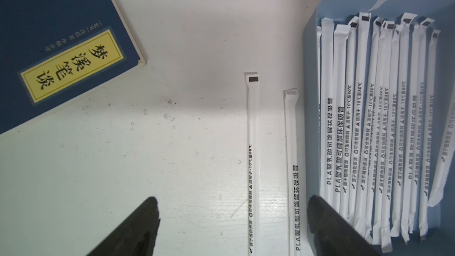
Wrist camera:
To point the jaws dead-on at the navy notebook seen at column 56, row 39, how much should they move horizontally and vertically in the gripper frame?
left 17.7 centimeters; up 6.4 centimeters
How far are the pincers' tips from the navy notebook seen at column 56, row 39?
22.3 centimeters
